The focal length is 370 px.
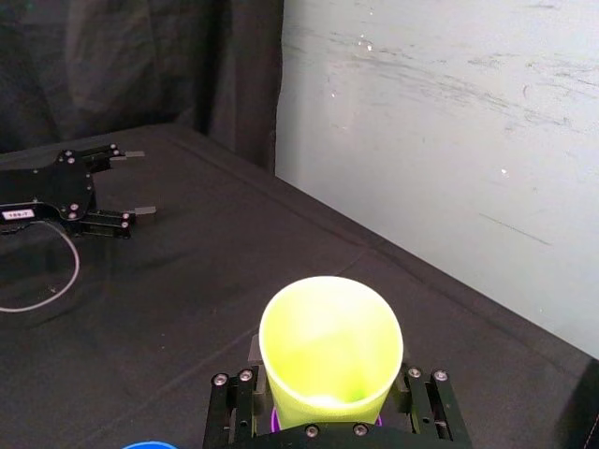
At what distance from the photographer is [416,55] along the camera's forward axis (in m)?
0.643

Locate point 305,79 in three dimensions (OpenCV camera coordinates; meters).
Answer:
(0.006, -0.353, 0.861)

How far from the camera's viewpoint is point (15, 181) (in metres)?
0.316

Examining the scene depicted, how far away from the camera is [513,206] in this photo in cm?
60.7

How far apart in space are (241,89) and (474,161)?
0.510m

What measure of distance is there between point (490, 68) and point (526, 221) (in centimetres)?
24.9

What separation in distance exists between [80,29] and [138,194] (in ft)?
1.031

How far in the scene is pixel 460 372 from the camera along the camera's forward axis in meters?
0.334

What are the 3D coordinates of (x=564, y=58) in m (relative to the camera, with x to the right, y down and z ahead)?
(0.351, -0.231, 0.490)

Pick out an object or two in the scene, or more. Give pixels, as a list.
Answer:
- yellow-green cup [329, 351]

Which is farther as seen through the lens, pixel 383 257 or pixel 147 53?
pixel 147 53

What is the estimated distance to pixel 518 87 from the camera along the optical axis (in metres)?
0.543

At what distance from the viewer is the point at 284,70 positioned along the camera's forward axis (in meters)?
0.901

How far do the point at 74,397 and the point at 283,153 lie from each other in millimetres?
813

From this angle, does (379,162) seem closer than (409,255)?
No

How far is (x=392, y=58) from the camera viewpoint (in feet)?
2.227

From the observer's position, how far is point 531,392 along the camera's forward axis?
32.1cm

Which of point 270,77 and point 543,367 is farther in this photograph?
point 270,77
